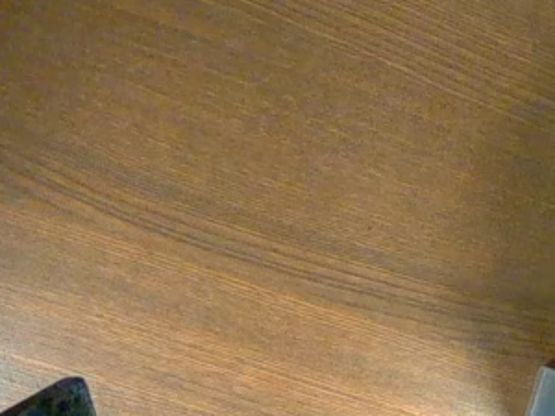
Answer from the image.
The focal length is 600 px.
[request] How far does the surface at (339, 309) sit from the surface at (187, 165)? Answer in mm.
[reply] Around 147 millimetres.
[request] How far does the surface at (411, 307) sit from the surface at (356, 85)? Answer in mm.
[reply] Around 166 millimetres.
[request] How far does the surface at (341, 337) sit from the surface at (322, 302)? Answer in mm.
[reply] Around 29 millimetres.
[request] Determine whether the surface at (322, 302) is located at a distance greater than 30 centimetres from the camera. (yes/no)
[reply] Yes.
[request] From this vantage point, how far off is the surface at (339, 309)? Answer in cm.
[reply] Around 43.3 centimetres.
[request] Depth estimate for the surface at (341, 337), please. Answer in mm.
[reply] Around 433 millimetres.
